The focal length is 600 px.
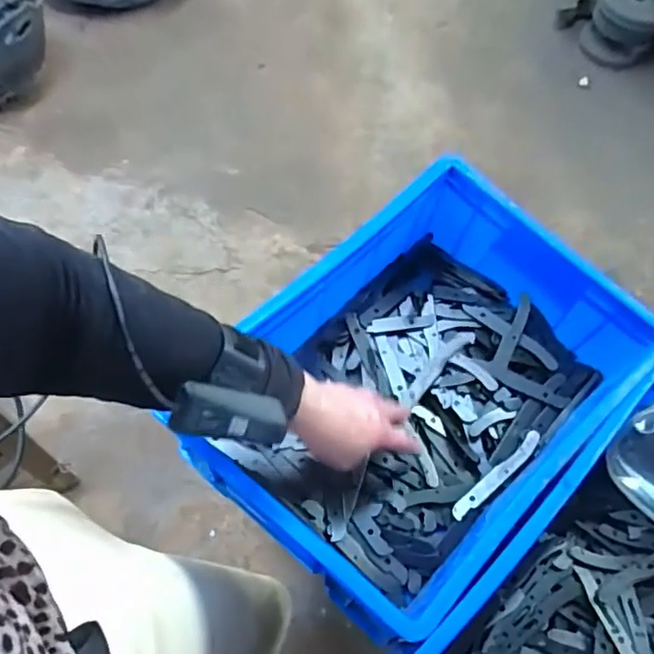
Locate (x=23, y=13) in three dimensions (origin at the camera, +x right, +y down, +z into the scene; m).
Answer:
(-0.742, -0.742, 1.645)

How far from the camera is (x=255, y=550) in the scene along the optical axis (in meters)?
1.172

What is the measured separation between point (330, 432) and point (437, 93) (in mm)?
1601

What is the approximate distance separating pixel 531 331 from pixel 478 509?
21.5 centimetres

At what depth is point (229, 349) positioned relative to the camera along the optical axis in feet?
1.324

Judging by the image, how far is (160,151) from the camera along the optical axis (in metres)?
1.754

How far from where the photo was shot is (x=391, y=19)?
1992 mm

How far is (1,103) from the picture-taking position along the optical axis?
1696 millimetres

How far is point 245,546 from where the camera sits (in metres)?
1.177

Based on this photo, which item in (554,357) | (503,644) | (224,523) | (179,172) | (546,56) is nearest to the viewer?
(503,644)

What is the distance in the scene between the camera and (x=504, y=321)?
0.676 meters

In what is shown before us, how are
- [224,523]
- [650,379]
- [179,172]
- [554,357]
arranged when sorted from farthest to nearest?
1. [179,172]
2. [224,523]
3. [554,357]
4. [650,379]

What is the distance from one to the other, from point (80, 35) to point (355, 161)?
879mm

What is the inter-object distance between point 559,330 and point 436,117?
49.68 inches

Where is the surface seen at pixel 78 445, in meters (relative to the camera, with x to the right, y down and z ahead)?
(-0.548, 0.270, 1.310)

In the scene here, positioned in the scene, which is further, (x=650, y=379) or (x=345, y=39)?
(x=345, y=39)

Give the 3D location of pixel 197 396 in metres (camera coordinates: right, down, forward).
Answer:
(-0.079, 0.045, 0.363)

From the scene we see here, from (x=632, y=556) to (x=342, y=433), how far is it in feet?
1.079

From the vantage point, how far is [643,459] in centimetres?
56.5

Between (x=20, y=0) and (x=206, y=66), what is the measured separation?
0.480m

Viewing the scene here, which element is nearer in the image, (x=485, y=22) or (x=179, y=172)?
(x=179, y=172)

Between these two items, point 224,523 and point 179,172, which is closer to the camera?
point 224,523

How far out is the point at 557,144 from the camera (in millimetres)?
1787
